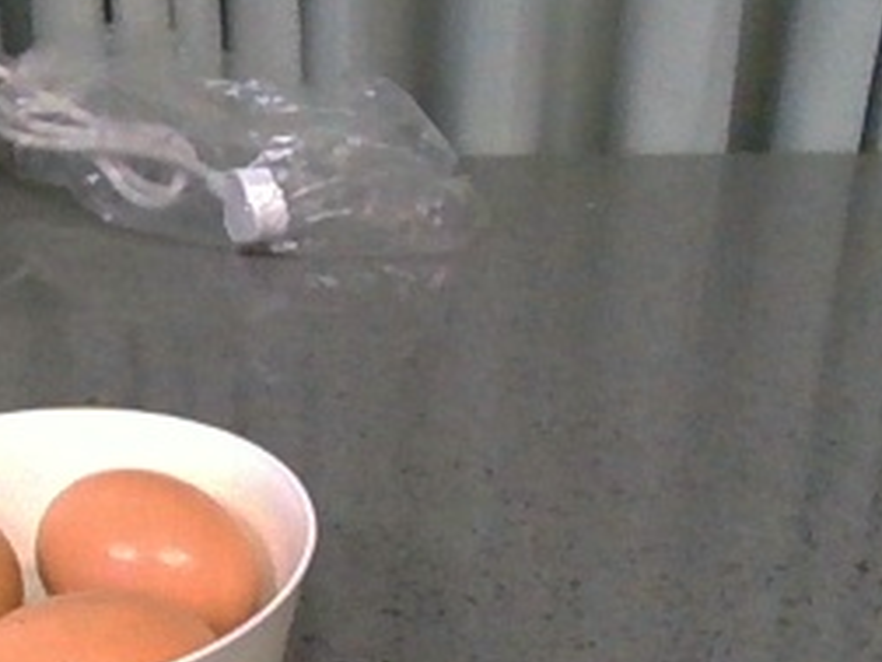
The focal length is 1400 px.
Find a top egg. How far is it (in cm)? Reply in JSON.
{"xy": [131, 527], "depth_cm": 30.2}
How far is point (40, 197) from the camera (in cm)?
64.9
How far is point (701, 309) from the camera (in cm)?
52.1
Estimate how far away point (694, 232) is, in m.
0.597
